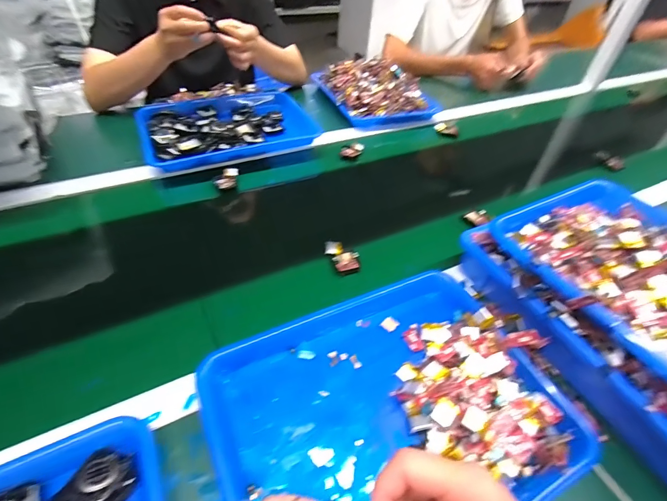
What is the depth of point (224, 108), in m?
0.722
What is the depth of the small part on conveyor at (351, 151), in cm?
73.6
